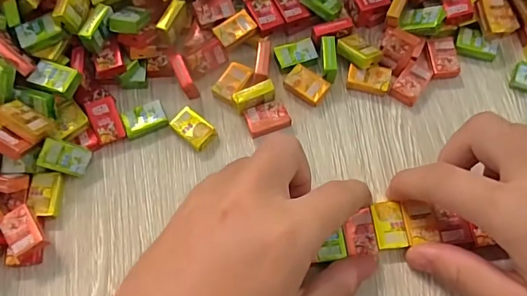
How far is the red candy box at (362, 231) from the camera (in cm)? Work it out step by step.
Endpoints: (364, 208), (371, 254)
True size ~ 2.5 cm
Size in the image = sqrt((371 - 364)**2 + (254 - 208)**2) = 47 px
Focal length ~ 430 px
Distance = focal length * true size / size in the image = 430 * 2.5 / 47 = 22.9 cm
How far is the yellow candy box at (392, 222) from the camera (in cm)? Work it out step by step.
Endpoints: (385, 201), (394, 249)
True size ~ 2.6 cm
Size in the image = sqrt((394 - 385)**2 + (249 - 201)**2) = 49 px
Distance = focal length * true size / size in the image = 430 * 2.6 / 49 = 22.8 cm
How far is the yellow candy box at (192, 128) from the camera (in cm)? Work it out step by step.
Endpoints: (177, 114), (208, 142)
True size ~ 2.6 cm
Size in the image = sqrt((208 - 177)**2 + (142 - 114)**2) = 42 px
Distance = focal length * true size / size in the image = 430 * 2.6 / 42 = 26.6 cm
